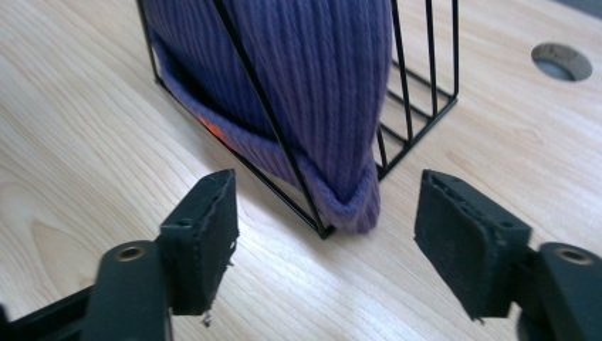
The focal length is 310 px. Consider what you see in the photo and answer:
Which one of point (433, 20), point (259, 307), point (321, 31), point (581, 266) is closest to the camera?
point (581, 266)

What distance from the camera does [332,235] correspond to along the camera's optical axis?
0.195 metres

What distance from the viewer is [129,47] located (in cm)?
27.9

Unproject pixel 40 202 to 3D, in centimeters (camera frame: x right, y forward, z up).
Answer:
(-17.4, 20.5, -2.2)

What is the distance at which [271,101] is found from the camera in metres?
0.131

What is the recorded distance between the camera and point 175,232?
2.67 inches

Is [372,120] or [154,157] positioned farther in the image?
[154,157]

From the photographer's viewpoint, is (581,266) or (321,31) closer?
(581,266)

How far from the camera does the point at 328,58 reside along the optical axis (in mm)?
107

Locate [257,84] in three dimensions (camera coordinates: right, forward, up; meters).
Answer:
(-0.017, 0.126, 0.035)

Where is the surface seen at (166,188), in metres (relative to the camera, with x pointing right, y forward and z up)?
(-0.091, 0.210, -0.012)

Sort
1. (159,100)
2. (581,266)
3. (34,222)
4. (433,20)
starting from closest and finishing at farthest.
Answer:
(581,266) → (34,222) → (159,100) → (433,20)

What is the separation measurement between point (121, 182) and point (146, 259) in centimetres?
17.3

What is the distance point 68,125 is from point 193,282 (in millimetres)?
234

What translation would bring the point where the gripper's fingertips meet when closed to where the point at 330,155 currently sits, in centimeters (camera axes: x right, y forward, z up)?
(0.4, 2.0, 1.3)

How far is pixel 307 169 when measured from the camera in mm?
149

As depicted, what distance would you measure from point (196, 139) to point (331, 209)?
0.425ft

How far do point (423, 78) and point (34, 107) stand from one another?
1.039ft

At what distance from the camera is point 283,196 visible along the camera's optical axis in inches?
8.10

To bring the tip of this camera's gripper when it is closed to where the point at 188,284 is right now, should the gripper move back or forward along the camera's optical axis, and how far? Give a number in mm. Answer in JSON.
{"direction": "back", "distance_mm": 43}

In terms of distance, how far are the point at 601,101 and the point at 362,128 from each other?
0.845 ft

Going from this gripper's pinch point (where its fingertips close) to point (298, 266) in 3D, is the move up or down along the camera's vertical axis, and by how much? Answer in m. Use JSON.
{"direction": "down", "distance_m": 0.051}

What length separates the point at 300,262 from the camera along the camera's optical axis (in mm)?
186

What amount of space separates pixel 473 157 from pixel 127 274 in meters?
0.231

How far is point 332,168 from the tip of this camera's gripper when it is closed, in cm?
2.6

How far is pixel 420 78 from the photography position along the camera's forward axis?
0.849 ft

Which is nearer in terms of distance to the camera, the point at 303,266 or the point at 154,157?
the point at 303,266
